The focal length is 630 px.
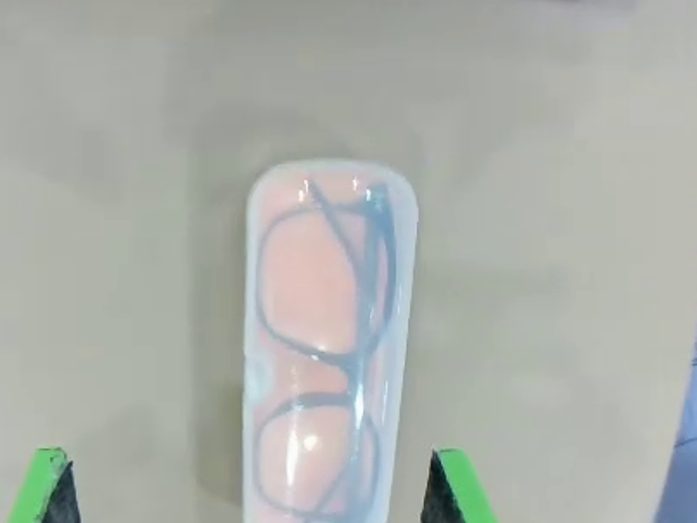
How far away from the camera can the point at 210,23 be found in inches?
8.24

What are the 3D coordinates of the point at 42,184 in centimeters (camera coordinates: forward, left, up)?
(20.5, 10.9, 2.9)

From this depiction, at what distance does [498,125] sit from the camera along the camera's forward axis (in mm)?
247

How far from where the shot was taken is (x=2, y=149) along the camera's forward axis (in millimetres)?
198

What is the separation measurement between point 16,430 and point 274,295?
0.119 meters

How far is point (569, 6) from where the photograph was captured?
0.805 ft

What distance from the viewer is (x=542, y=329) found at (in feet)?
0.899

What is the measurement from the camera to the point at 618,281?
281mm

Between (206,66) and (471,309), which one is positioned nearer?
(206,66)

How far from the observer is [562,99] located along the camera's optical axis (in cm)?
25.3

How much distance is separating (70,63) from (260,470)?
178mm

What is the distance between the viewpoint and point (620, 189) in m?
0.271

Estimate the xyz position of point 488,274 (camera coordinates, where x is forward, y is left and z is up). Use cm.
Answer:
(26.0, -5.9, -0.5)

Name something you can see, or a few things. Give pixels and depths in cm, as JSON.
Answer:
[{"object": "pink case", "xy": [326, 355], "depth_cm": 24.7}]

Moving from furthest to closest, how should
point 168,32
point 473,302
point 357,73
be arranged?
point 473,302 → point 357,73 → point 168,32

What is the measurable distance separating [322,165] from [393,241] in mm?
41

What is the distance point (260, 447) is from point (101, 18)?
0.585 feet

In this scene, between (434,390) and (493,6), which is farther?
(434,390)
